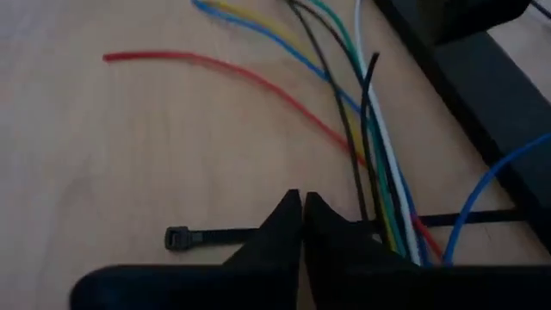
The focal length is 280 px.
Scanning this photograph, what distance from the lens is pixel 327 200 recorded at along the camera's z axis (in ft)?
0.363

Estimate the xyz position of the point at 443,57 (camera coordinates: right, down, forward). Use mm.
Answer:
(86, -52, 142)

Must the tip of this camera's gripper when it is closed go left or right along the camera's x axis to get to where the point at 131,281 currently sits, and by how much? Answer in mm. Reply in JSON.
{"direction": "left", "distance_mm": 29}

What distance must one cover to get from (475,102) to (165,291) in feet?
0.503

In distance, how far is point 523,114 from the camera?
0.133 meters

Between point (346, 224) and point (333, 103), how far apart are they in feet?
0.230

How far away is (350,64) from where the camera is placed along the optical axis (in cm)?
14.4

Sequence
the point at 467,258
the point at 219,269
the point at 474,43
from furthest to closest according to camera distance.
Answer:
1. the point at 474,43
2. the point at 467,258
3. the point at 219,269

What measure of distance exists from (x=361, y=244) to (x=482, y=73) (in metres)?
0.130

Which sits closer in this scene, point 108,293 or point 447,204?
point 108,293

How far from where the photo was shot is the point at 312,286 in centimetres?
8.8

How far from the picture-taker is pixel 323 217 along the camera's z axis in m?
0.083

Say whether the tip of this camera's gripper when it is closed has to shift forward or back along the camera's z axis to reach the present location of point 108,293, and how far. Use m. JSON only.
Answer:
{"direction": "back", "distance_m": 0.074}

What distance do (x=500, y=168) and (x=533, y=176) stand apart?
0.013 m

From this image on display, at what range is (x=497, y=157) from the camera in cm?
12.4

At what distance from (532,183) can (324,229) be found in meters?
0.105

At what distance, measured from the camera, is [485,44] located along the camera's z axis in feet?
0.494

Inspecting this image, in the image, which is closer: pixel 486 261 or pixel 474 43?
pixel 486 261

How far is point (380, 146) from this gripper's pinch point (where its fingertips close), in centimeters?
4.5

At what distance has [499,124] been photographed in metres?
0.129

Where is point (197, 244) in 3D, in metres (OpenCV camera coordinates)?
(-0.028, 0.030, 0.097)

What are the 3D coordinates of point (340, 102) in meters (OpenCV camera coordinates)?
(0.030, -0.026, 0.133)

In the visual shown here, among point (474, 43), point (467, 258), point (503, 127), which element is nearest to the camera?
point (467, 258)

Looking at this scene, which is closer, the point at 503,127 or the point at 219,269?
the point at 219,269

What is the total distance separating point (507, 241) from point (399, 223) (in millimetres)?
47

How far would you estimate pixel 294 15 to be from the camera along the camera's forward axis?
0.503ft

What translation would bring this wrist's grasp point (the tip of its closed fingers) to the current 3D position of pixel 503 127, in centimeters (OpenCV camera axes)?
(9.5, -3.3, 1.9)
